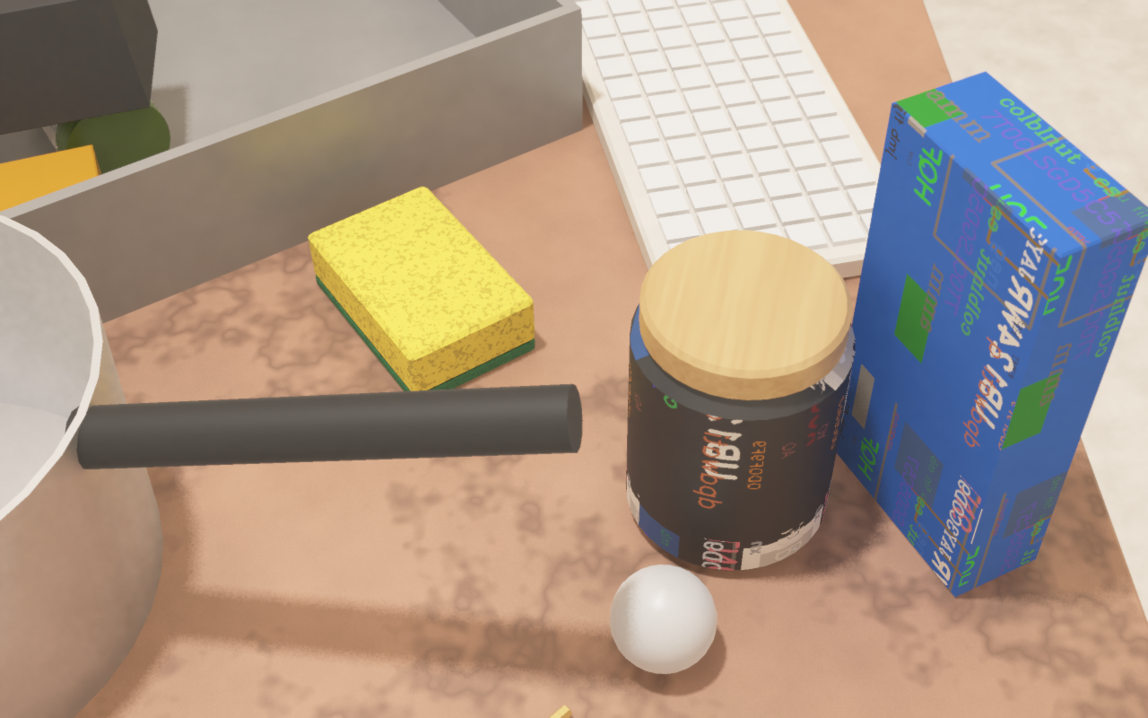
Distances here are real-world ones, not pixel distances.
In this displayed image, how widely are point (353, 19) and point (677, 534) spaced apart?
41.8cm

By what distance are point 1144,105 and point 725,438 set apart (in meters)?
1.67

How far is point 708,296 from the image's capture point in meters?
0.53

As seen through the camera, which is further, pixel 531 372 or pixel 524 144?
pixel 524 144

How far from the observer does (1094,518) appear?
23.67 inches

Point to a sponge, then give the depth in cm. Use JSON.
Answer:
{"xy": [422, 293], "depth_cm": 65.1}

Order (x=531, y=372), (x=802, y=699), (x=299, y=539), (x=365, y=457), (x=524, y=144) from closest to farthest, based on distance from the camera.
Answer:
(x=365, y=457), (x=802, y=699), (x=299, y=539), (x=531, y=372), (x=524, y=144)

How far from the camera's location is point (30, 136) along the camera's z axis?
2.549 ft

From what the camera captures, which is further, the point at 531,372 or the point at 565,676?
the point at 531,372

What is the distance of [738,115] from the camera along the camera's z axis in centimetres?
76.1

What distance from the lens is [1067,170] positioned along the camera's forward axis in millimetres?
472

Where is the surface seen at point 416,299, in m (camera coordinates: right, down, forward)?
(-0.069, -0.026, 0.649)

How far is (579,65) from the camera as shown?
2.463 ft

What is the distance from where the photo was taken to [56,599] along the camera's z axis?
0.50m

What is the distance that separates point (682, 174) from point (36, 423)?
323mm

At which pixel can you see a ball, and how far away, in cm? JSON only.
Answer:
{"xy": [663, 619], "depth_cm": 52.7}

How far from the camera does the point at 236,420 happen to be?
1.565ft

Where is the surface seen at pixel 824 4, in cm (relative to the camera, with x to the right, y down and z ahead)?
(14.6, -20.7, 86.0)

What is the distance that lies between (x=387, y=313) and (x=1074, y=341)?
293mm
